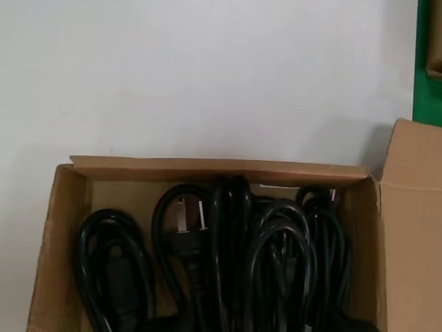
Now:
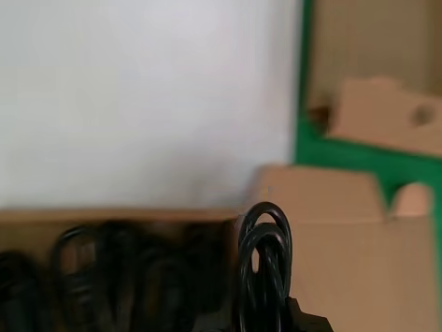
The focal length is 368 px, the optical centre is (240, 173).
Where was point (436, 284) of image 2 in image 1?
out of view
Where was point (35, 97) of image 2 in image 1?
[138, 39]
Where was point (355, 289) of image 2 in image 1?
out of view
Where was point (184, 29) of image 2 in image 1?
out of view
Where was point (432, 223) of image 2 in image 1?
out of view
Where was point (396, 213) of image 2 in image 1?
out of view
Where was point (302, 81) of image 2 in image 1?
[426, 31]
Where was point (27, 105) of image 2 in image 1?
[130, 47]
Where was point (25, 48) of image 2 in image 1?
out of view
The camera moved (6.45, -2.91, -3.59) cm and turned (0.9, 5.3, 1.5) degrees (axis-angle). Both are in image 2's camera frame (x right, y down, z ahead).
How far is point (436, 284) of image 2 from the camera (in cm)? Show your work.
Same point in image 1: out of view, so can't triangulate
Depth ≈ 36.9 cm
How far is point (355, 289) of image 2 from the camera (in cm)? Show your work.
Same point in image 1: out of view, so can't triangulate
Depth ≈ 33.0 cm
